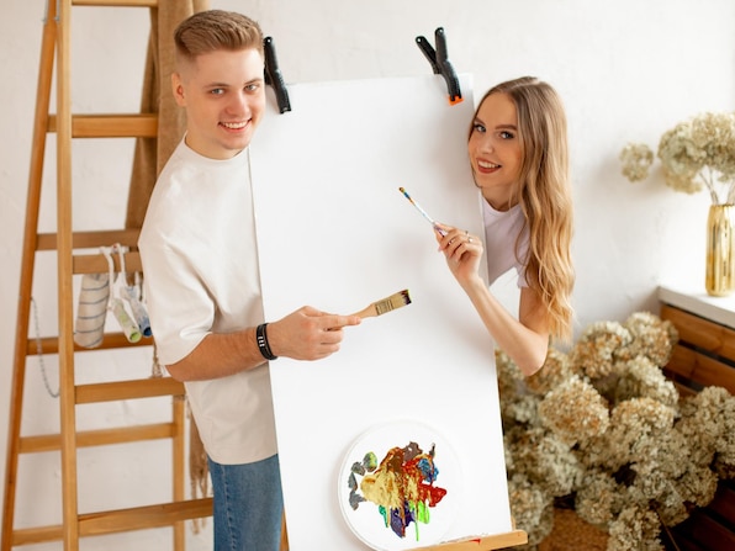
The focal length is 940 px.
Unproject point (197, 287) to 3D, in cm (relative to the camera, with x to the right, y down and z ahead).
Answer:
(-29, 2, 161)

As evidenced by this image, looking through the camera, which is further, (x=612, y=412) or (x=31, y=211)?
(x=612, y=412)

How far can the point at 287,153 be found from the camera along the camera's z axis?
5.44 ft

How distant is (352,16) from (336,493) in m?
1.35

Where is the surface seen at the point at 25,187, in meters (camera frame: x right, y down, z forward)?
(-0.87, -0.22, 2.38)

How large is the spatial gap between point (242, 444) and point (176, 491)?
0.92 metres

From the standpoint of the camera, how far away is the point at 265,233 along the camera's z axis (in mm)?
1631

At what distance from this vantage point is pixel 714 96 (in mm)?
2774

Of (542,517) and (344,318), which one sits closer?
(344,318)

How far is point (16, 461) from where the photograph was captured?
2243mm

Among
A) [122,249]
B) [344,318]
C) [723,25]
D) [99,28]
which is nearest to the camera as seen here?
[344,318]

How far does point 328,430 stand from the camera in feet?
5.40

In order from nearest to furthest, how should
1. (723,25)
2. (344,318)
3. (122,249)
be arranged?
1. (344,318)
2. (122,249)
3. (723,25)

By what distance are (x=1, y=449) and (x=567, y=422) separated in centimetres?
151

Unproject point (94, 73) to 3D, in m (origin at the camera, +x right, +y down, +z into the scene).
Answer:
(-0.68, -0.51, 2.34)

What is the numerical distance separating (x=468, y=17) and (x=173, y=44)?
0.99 metres

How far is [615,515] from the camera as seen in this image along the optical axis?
2.51 meters

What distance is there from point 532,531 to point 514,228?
1078 millimetres

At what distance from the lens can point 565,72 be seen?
2.65 m

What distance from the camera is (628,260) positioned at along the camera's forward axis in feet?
9.27

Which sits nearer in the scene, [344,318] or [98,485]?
[344,318]

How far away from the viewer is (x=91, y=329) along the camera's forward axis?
75.3 inches

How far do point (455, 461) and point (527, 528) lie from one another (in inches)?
35.2
